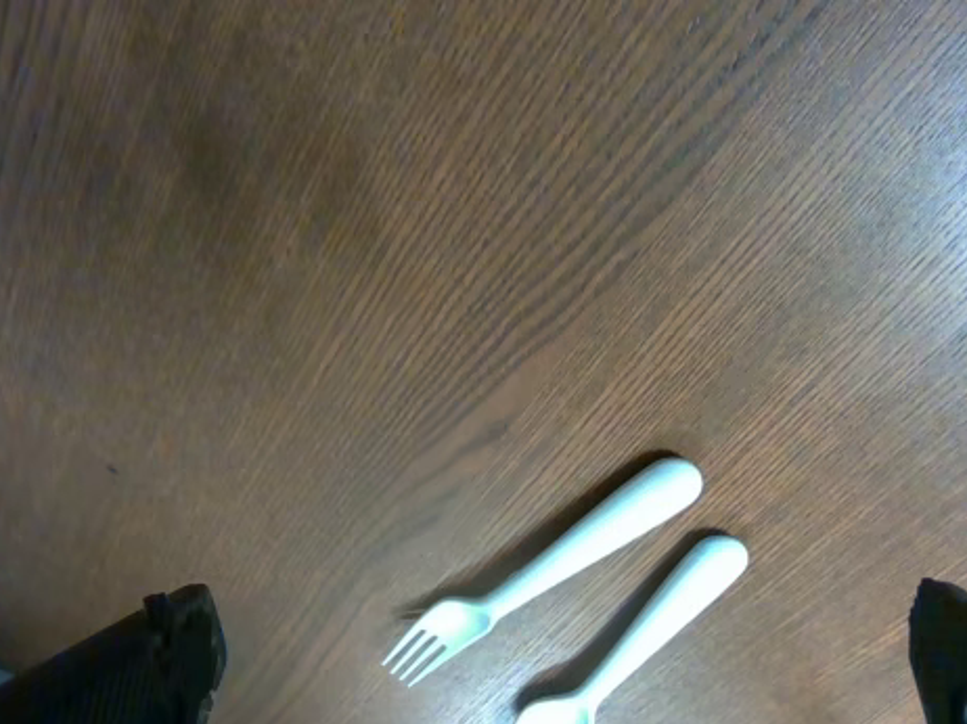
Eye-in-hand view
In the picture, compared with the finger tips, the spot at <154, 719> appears lower.
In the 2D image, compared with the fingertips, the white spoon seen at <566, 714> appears lower.
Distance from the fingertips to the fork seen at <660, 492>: 0.157m.
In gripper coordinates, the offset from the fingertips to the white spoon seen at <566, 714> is 0.007m to the right, 0.194m down and 0.141m forward.
